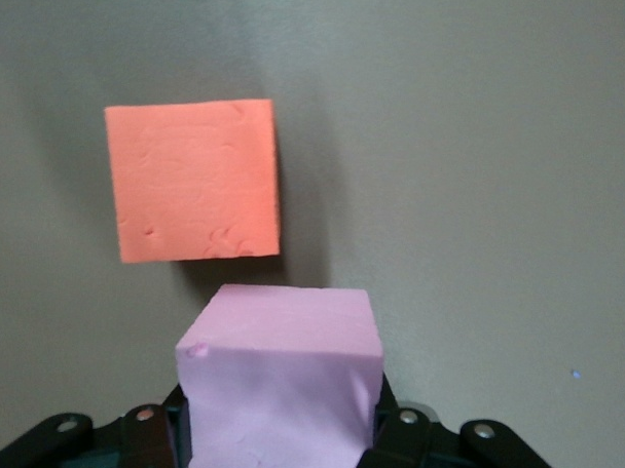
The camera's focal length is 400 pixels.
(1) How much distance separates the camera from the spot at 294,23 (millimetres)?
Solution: 201 millimetres
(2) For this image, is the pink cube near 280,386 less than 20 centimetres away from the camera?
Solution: yep
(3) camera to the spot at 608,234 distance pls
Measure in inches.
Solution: 9.0 inches
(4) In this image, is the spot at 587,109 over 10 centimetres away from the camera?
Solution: yep
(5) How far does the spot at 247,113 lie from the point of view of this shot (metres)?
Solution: 0.149 metres
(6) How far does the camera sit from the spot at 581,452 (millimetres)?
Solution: 250 millimetres
